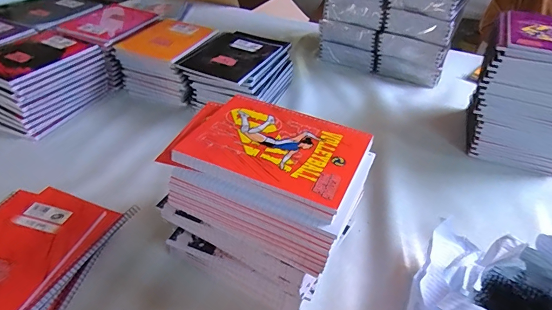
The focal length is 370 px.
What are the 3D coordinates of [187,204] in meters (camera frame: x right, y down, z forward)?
(-0.106, 0.060, 0.444)

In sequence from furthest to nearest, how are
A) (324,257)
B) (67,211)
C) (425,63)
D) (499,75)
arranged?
1. (425,63)
2. (499,75)
3. (67,211)
4. (324,257)

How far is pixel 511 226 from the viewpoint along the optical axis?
0.62 meters

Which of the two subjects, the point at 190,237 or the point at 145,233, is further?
the point at 145,233

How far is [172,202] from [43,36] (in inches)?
27.04

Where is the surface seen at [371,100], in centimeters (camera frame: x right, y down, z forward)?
(23.2, -13.3, 90.7)

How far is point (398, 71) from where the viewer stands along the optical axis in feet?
3.30

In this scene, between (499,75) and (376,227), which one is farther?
(499,75)

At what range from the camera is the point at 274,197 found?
0.39 metres

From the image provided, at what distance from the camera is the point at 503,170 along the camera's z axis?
73.8cm

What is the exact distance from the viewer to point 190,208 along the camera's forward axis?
0.44 meters

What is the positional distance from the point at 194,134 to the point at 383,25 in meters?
0.73

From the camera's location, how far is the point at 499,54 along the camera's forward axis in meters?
0.65

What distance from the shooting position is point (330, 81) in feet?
3.22

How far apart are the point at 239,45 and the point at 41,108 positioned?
0.44m

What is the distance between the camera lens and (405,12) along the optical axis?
0.95 metres

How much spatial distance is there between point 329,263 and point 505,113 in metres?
0.45

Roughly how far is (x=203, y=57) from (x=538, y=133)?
67.9cm

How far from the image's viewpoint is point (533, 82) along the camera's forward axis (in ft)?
2.13

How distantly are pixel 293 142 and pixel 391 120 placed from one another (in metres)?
0.46

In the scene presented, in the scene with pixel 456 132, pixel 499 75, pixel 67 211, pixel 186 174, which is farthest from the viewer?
pixel 456 132

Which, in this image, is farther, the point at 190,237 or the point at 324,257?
the point at 190,237

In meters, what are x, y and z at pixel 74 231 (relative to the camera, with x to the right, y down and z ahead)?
(-0.282, 0.108, 0.523)
